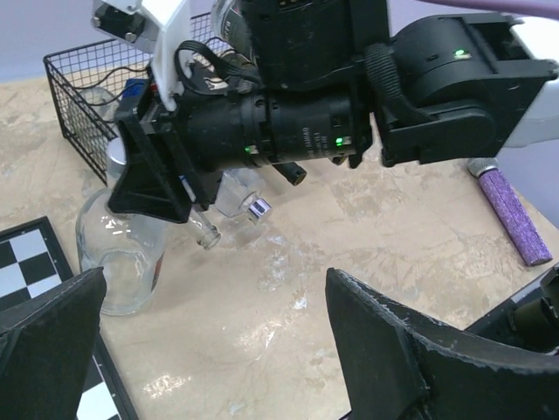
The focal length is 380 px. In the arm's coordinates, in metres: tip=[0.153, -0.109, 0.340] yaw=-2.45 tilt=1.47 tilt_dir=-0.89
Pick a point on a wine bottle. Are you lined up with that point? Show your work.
Wine bottle: at (122, 257)
Going straight down, the gripper lands at: (175, 410)
Offset right in the image ≈ -0.067 m
Offset up in the image ≈ 0.112 m
Image right, in the arm's axes = (cos(yaw), sin(yaw)) = (cos(-2.45), sin(-2.45)) = (-0.770, -0.638)
Image up, in the arm's axes = (-sin(yaw), cos(yaw)) = (0.638, -0.770)
Move = offset right × image right + offset up × image up = -0.067 × (-0.770, -0.638) + 0.112 × (0.638, -0.770) = (0.123, -0.043) m
Target = tip + move = (0.153, -0.109) + (0.123, -0.043) = (0.276, -0.152) m
Length of the move = √(0.123² + (-0.043)²) = 0.130 m
Lined up (within 0.02 m)? 0.130 ≥ 0.02, so no
